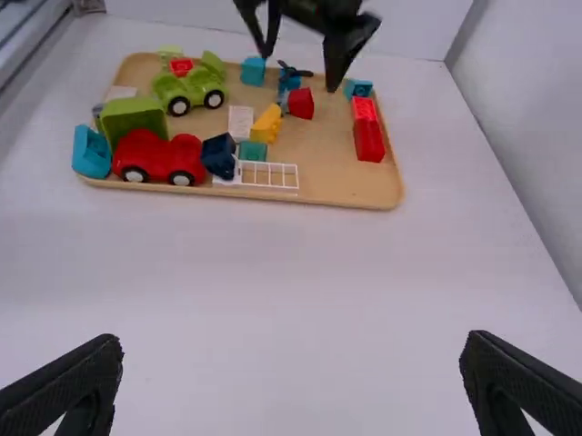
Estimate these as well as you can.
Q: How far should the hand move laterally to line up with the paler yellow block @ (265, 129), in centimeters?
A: Left by 3 cm.
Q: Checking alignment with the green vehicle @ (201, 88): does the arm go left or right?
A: Left.
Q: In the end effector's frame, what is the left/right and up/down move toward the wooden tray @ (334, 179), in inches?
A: Right by 2 in, then down by 3 in.
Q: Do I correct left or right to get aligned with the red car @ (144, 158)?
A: Left.
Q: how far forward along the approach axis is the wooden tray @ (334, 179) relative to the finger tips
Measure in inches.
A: ~14 in.
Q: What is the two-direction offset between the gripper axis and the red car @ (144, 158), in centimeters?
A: Left by 15 cm, then down by 3 cm.
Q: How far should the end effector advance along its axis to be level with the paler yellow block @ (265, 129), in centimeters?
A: ~37 cm.
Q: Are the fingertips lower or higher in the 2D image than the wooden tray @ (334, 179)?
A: Lower.
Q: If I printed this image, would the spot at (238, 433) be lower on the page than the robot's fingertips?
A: Yes.
